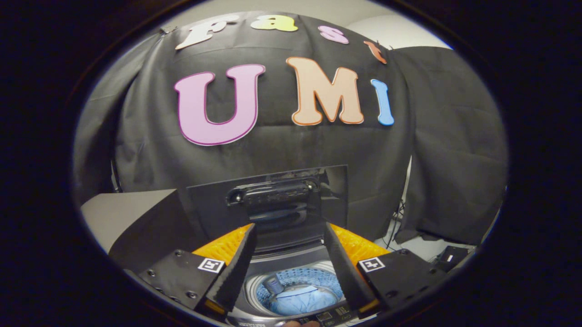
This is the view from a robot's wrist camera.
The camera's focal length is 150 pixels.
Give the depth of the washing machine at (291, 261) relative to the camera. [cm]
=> 30.0 cm
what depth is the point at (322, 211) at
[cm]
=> 32.9 cm
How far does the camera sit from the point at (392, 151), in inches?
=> 24.9 in
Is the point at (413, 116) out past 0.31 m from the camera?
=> yes
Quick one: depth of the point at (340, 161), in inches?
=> 21.4 in
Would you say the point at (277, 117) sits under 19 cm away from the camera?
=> no
